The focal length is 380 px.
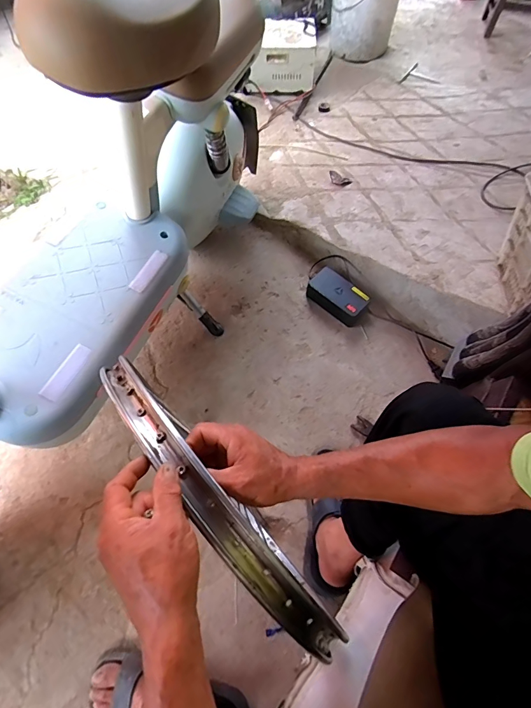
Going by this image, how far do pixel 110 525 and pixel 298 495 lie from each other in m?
0.178

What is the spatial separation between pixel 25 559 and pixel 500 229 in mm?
1349

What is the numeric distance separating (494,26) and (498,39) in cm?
6.2

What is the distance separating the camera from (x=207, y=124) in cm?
72.4

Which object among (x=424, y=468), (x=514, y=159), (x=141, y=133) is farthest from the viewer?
(x=514, y=159)

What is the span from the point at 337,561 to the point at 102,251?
0.740 meters

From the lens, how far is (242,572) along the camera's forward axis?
353mm

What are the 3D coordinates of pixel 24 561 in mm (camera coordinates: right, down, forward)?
(-487, 419, 775)

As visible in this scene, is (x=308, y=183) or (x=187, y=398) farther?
(x=308, y=183)

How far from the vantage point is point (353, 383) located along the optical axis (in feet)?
3.183

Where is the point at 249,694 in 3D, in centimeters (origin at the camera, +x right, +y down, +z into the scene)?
(-2.8, 62.1, 70.4)

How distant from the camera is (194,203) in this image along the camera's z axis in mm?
878

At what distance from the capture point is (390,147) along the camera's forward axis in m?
1.276

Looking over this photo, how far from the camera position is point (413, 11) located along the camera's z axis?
1.787 metres

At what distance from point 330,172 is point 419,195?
11.24 inches

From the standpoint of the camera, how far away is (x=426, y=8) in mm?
1723

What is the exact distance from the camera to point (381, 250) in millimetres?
1021

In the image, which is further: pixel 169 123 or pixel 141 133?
pixel 169 123

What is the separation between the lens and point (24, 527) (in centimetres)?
80.0

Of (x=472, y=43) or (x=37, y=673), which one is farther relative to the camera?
(x=472, y=43)

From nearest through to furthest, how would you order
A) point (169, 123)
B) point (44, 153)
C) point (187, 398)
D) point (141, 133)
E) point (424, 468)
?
1. point (424, 468)
2. point (141, 133)
3. point (169, 123)
4. point (187, 398)
5. point (44, 153)

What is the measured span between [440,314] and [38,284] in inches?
36.37

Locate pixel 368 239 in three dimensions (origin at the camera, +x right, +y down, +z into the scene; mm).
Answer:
(288, -322, 1049)
